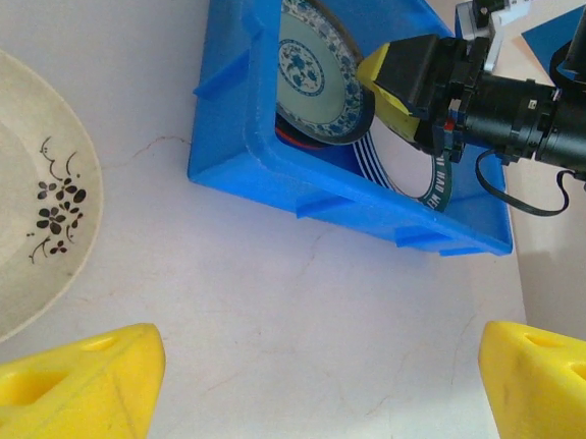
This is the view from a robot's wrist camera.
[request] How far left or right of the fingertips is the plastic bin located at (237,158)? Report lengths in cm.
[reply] left: 4.6 centimetres
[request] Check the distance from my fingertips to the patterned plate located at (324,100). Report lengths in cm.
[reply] about 28.7 centimetres
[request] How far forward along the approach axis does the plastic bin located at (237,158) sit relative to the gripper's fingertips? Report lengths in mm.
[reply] about 143 millimetres
